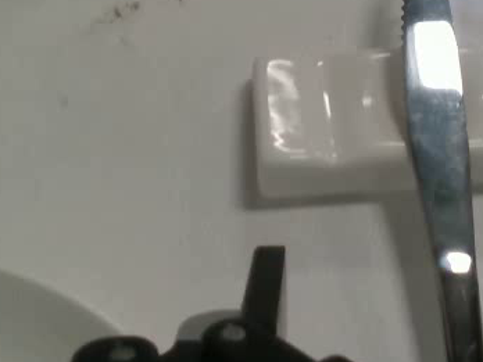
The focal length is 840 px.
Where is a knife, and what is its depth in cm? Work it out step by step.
Position in the image: (433, 95)
Edge pixels: (410, 154), (468, 149)
Apparent span = √((468 - 410)² + (154 - 149)²) = 58 px
Real span ≈ 1.7 cm
Depth = focal length × real span / apparent span = 840 × 1.7 / 58 = 24.6 cm
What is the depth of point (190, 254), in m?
0.24
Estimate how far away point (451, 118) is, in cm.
24.3
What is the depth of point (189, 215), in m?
0.25
